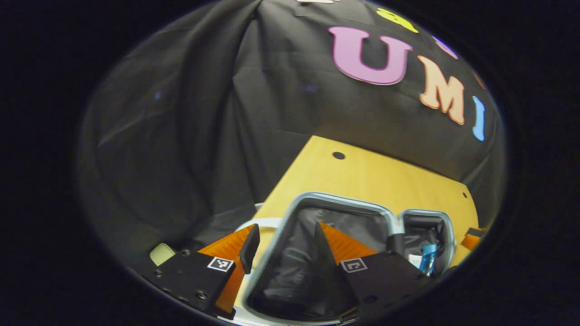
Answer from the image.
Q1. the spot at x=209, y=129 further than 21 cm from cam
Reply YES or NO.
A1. YES

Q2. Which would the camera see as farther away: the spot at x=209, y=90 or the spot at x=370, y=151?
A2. The spot at x=370, y=151, it's more distant.

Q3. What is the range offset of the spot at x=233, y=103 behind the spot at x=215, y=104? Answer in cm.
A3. Depth difference is 8.2 cm.

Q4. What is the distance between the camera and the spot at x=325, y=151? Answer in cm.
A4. 54.5 cm.

